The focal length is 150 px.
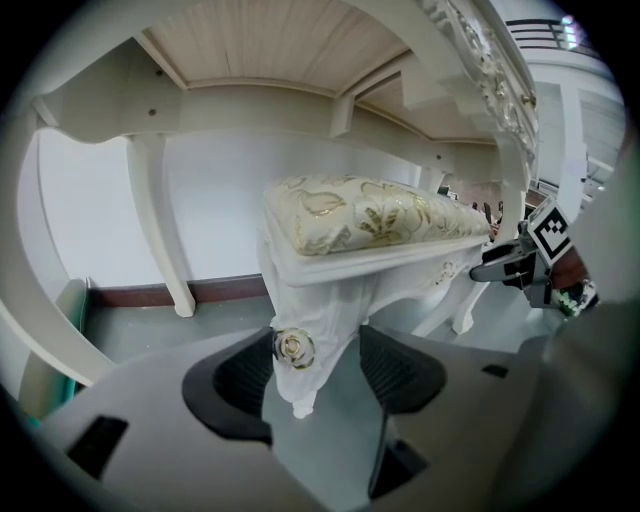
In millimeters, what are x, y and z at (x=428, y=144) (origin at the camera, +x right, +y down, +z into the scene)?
(366, -372, 367)

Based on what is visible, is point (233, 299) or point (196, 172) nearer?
point (196, 172)

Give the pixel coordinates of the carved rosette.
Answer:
(293, 346)

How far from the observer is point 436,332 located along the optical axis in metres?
0.458

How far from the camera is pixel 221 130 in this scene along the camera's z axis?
0.888 ft

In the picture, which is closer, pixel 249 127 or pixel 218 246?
pixel 249 127

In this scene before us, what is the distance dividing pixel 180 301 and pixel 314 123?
2.178ft

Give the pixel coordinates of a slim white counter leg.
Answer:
(162,228)

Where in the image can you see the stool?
(372, 222)

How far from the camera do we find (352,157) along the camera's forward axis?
0.429 metres

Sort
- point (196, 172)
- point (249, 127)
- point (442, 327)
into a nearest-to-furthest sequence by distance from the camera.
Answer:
1. point (249, 127)
2. point (196, 172)
3. point (442, 327)

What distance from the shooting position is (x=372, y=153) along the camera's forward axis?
43.8cm

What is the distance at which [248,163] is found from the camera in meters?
0.349

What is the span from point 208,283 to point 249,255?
191 millimetres

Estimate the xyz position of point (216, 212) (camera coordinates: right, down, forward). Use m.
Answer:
(-0.298, -0.128, 0.386)

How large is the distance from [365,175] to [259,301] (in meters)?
0.602

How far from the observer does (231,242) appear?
44.7 centimetres

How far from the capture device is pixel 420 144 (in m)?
0.366

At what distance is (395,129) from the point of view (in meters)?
0.327

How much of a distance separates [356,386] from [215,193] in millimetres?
636
